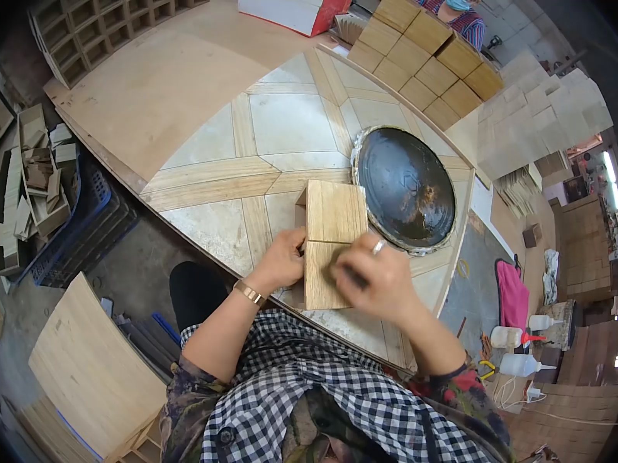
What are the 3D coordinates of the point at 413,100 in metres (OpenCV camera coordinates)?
(0.292, -0.369, 0.545)

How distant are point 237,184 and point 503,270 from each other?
0.740 m

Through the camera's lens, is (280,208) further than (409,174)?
No

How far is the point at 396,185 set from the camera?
0.465m

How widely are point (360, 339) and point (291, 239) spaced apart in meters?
0.222

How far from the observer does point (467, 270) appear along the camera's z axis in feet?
1.597

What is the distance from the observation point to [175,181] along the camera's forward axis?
1.169ft

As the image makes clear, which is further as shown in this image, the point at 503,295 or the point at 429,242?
the point at 503,295

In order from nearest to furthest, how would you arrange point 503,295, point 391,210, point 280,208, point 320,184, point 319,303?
1. point 319,303
2. point 320,184
3. point 280,208
4. point 391,210
5. point 503,295

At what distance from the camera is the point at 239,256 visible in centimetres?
35.7

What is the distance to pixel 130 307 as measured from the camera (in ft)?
2.624

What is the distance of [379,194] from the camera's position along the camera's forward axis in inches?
17.50

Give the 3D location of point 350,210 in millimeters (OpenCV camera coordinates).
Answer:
(58, -30, 330)

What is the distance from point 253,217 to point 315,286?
16.0cm

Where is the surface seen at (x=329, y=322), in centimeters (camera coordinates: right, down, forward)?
(3.4, 15.1, 37.4)

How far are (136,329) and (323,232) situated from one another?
715 millimetres

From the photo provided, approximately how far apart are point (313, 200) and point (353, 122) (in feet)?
0.940

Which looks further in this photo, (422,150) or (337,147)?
(422,150)

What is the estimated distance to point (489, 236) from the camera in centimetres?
55.2

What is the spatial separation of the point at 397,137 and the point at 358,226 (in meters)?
0.306

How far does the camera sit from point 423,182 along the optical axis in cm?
49.5

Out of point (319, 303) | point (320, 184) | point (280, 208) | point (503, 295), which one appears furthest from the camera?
point (503, 295)

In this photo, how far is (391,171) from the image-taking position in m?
0.470
